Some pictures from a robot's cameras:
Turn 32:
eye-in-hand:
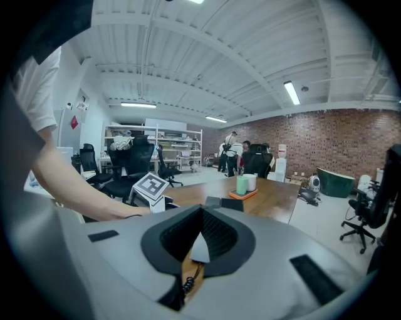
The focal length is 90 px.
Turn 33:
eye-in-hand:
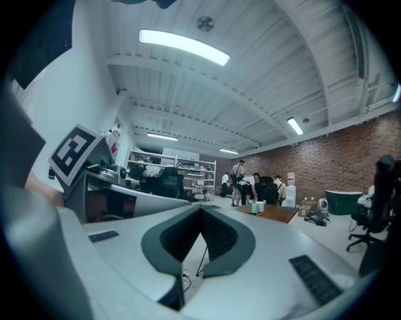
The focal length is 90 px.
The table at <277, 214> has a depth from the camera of 0.73 meters.
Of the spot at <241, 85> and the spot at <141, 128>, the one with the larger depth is the spot at <141, 128>.
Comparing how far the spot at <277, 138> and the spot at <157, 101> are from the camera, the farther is the spot at <277, 138>.
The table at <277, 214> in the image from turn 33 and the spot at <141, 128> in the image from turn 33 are 5.11 meters apart.
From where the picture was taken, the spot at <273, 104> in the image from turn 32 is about 2.89 meters away.
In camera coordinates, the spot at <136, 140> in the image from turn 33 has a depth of 4.23 meters.
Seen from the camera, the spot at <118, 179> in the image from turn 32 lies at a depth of 1.38 meters.
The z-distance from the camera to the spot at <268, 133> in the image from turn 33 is 3.45 meters.
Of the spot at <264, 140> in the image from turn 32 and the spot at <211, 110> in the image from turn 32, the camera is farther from the spot at <211, 110> in the image from turn 32.
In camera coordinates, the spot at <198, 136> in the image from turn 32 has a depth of 5.16 meters.
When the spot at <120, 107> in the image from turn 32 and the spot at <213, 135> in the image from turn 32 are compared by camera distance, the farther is the spot at <213, 135> in the image from turn 32.
